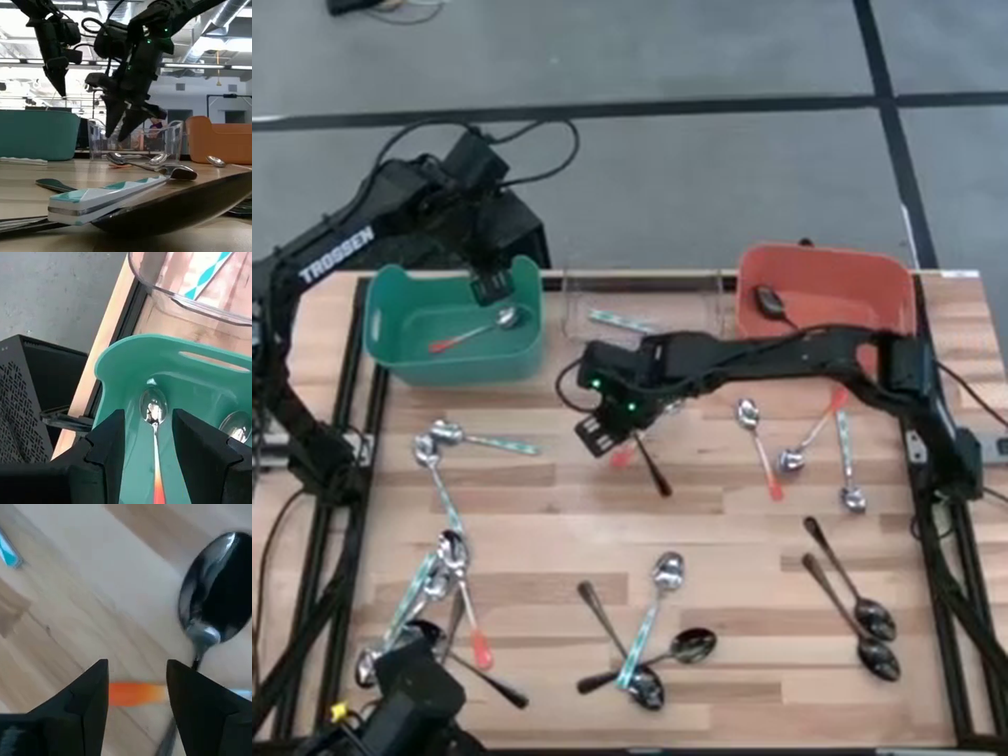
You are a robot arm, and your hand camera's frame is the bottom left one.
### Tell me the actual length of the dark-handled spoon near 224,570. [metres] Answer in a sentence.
My estimate is 0.069 metres.

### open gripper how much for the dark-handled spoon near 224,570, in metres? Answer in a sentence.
It measures about 0.042 metres.

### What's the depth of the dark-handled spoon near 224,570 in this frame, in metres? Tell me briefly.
Roughly 0.121 metres from the viewpoint.

